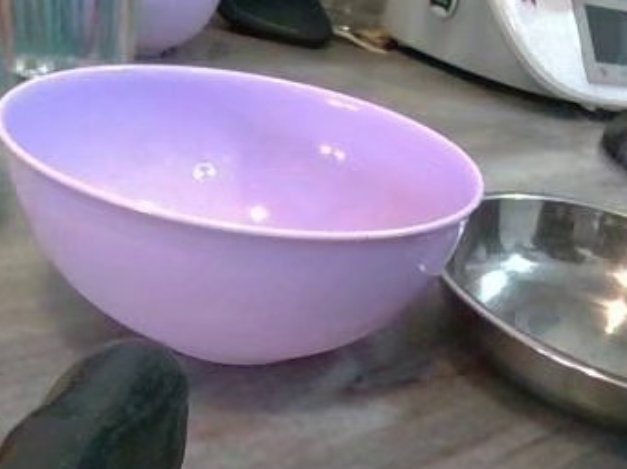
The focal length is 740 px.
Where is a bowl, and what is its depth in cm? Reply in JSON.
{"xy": [305, 209], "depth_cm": 29.2}
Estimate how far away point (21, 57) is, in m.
0.34
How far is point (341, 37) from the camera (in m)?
0.73
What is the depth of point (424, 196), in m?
0.27
